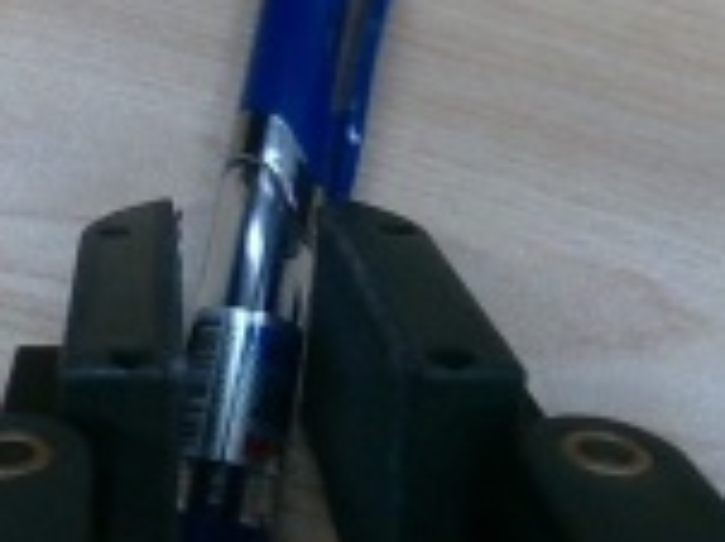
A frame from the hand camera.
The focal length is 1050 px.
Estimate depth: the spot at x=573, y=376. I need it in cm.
The spot at x=573, y=376 sits about 11.8 cm away.
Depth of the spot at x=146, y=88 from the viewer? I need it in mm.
Somewhere near 122 mm.
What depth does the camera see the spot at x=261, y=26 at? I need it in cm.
About 10.5 cm.
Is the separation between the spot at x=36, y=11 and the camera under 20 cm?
yes
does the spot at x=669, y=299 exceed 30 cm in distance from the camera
no
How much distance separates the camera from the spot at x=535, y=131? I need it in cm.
12.7 cm, roughly.
